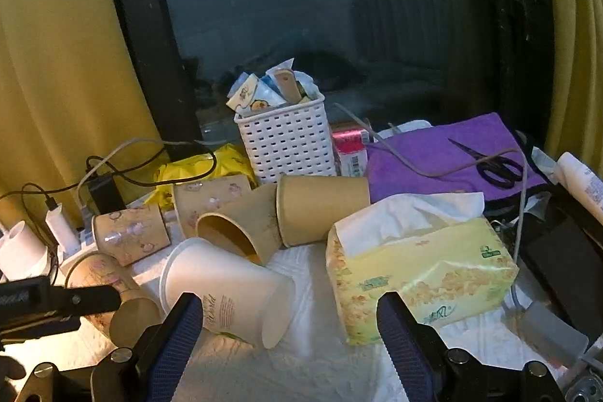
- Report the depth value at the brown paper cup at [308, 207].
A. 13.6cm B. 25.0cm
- B. 25.0cm
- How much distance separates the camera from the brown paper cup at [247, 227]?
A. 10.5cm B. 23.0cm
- B. 23.0cm
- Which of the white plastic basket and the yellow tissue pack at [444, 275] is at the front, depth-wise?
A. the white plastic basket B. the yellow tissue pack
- B. the yellow tissue pack
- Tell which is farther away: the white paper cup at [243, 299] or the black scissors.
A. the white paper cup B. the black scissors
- B. the black scissors
